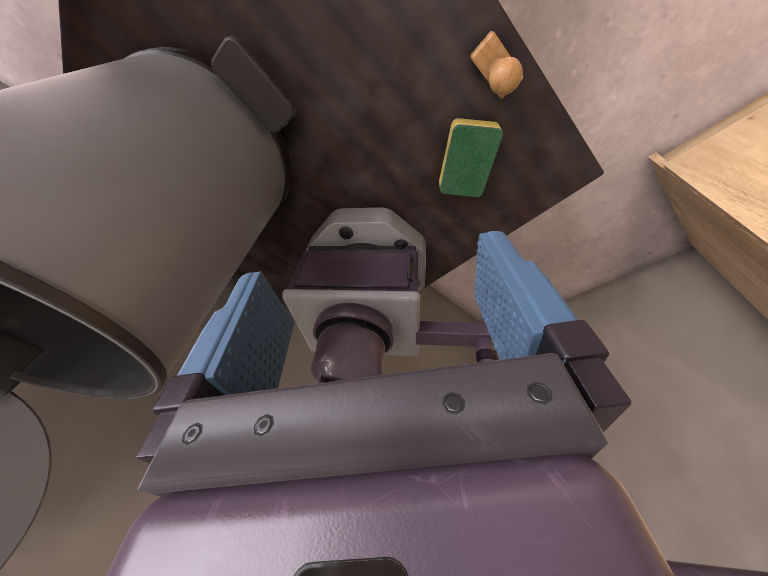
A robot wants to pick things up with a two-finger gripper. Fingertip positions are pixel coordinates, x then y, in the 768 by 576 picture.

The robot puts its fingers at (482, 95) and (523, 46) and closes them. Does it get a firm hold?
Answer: Yes

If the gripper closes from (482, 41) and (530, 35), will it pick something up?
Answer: No

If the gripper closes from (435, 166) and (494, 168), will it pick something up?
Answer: Yes

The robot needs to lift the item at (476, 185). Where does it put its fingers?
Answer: [[437, 153], [496, 159]]

